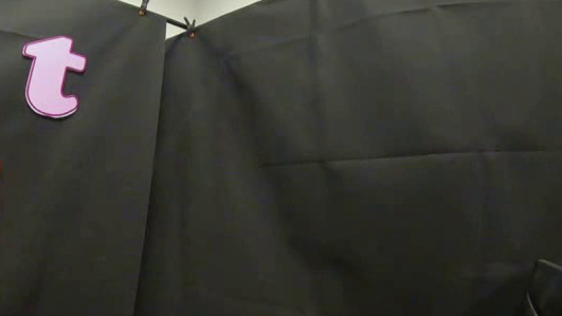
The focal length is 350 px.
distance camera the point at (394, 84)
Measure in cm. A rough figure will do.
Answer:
About 68 cm.
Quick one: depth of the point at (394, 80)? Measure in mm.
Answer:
683 mm.
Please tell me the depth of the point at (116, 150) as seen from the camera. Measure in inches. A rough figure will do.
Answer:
33 in from the camera.
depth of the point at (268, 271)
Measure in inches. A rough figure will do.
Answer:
28 in.
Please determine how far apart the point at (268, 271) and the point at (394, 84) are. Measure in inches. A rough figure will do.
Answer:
Looks like 21 in.
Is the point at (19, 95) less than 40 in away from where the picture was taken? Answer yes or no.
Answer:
yes
